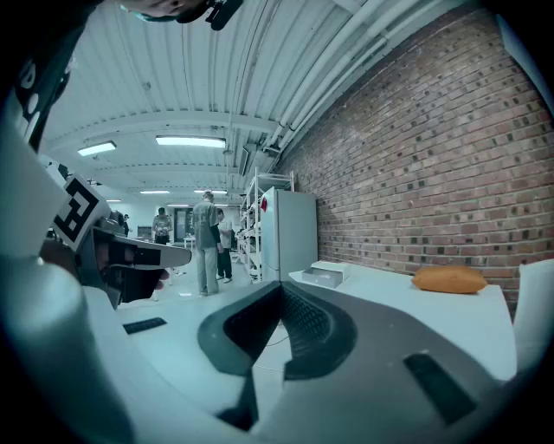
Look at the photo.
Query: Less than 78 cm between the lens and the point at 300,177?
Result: no
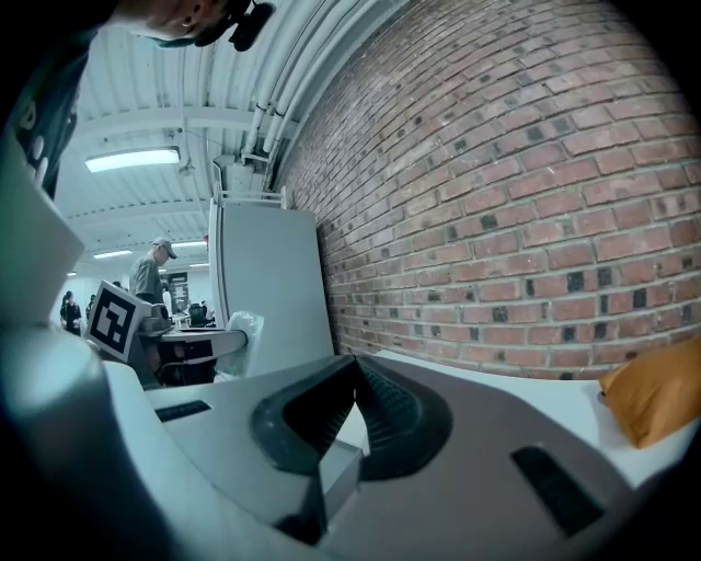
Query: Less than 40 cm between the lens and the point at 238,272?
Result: no
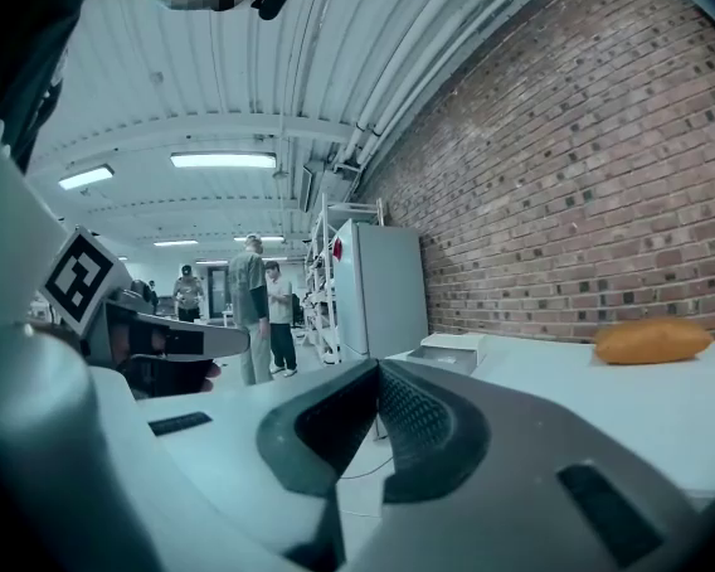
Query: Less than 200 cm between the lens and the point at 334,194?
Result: no
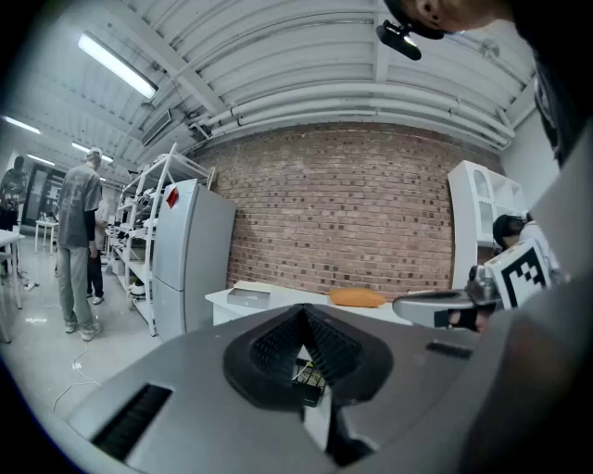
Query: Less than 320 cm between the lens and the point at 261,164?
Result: yes
